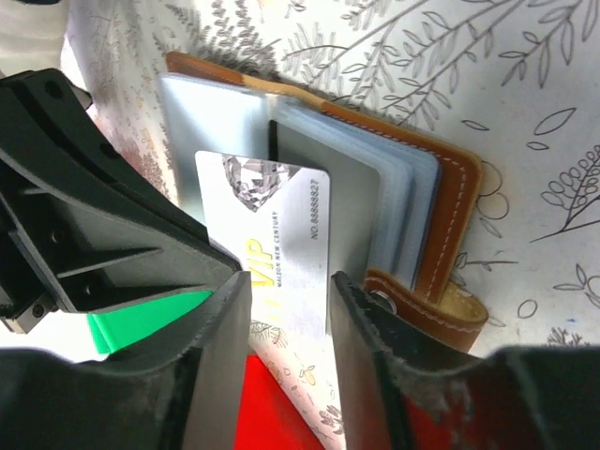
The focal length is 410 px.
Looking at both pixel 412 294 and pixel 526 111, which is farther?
pixel 412 294

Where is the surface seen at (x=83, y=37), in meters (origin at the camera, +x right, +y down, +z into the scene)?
(-0.185, -0.160, 0.342)

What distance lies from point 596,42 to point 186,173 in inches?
6.71

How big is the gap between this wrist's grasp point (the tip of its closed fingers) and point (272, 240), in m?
0.021

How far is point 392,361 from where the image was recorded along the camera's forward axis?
0.067m

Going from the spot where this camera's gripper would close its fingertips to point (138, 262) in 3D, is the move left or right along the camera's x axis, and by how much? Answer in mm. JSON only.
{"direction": "left", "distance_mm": 68}

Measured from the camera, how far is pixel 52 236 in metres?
0.167

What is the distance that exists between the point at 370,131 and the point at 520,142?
0.043 meters

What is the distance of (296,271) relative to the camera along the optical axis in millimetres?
166

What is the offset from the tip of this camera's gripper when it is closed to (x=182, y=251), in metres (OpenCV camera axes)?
(-0.046, -0.009, 0.021)

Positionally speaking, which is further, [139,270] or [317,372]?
[317,372]

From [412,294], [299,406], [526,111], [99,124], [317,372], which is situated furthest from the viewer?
[99,124]

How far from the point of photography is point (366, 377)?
0.276ft

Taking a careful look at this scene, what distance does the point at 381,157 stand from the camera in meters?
0.117

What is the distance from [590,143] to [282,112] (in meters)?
0.092

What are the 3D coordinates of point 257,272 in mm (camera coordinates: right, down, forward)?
(-19, 21, 177)

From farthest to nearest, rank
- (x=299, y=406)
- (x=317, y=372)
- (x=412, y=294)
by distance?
(x=299, y=406) → (x=317, y=372) → (x=412, y=294)

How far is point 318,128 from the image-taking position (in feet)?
0.441

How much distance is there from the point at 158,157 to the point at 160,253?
0.144 metres

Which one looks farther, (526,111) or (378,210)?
(378,210)

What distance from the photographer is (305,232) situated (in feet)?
0.504

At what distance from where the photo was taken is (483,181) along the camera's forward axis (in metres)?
0.107

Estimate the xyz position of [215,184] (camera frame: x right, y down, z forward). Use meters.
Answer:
(-0.035, -0.017, 0.164)

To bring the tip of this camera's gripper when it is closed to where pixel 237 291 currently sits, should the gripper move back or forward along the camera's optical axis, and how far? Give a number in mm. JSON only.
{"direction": "back", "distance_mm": 28}

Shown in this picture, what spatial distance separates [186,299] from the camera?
0.293m

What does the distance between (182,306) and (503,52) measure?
0.845ft

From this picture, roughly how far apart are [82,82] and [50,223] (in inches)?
11.50
